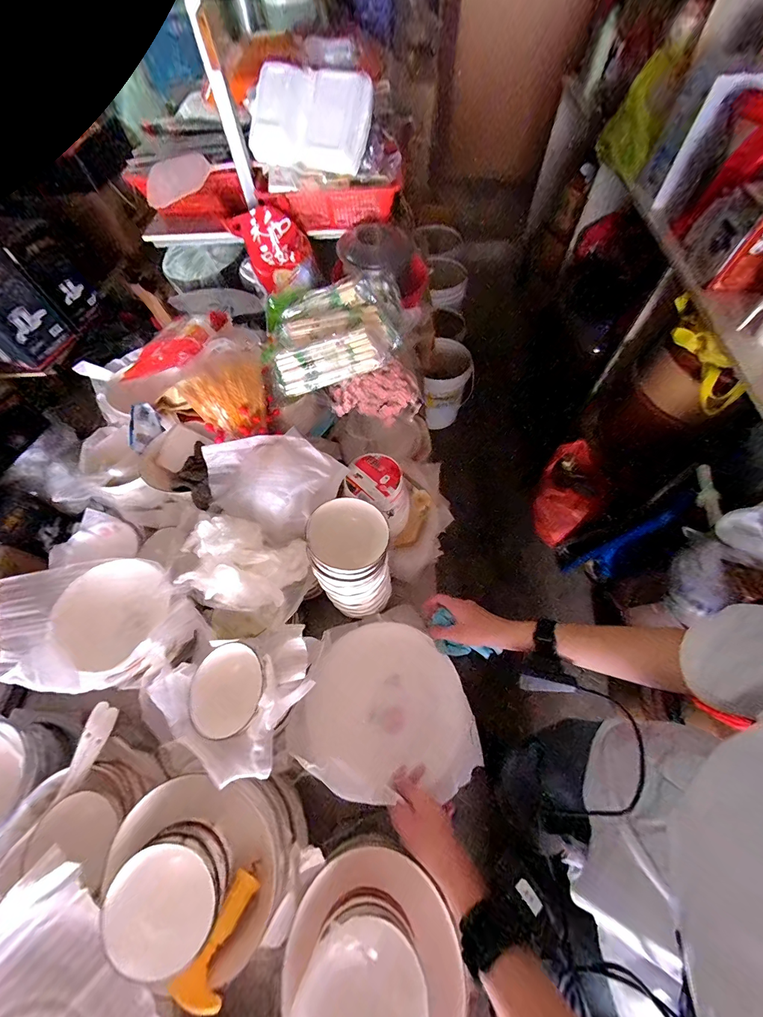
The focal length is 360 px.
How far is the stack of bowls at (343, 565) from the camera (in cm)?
58.4
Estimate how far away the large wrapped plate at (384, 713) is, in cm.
59.9
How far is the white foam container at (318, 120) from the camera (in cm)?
76.6
